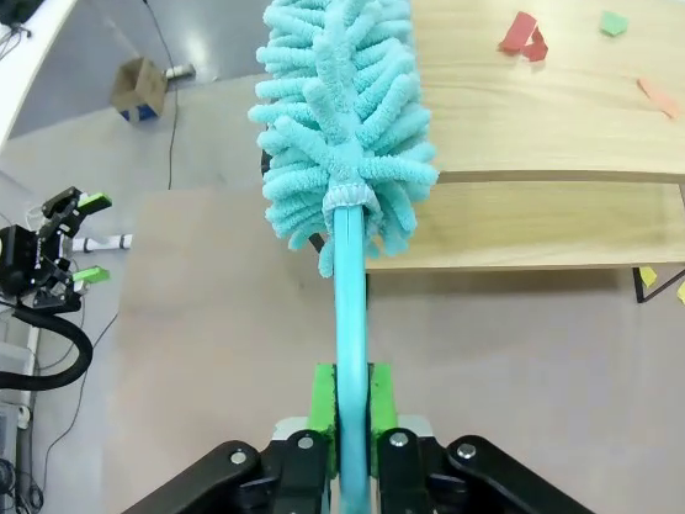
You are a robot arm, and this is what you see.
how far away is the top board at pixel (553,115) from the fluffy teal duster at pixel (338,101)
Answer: Approx. 0.6 feet.
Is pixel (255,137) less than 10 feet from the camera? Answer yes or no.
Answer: Yes.
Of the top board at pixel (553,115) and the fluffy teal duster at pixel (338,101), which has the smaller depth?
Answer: The fluffy teal duster.
